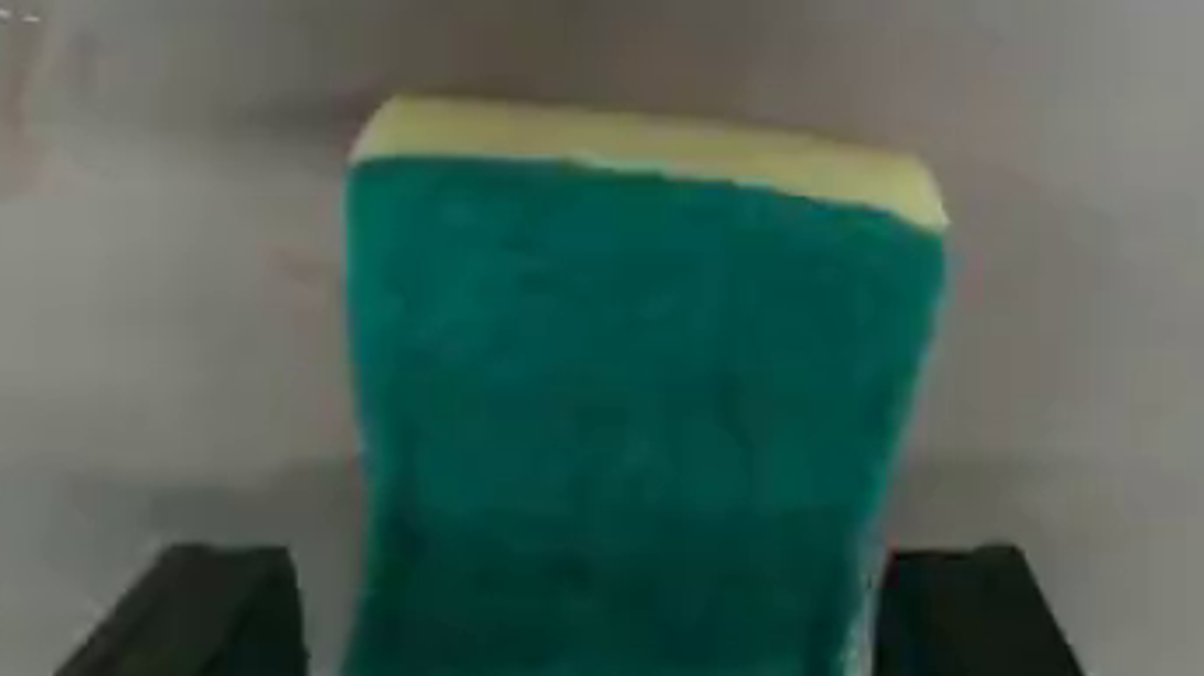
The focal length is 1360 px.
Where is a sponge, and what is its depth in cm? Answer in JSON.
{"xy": [642, 334], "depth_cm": 15.0}
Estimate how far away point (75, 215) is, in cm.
17.6
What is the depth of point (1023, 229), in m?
0.180
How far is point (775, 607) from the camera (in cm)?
16.1
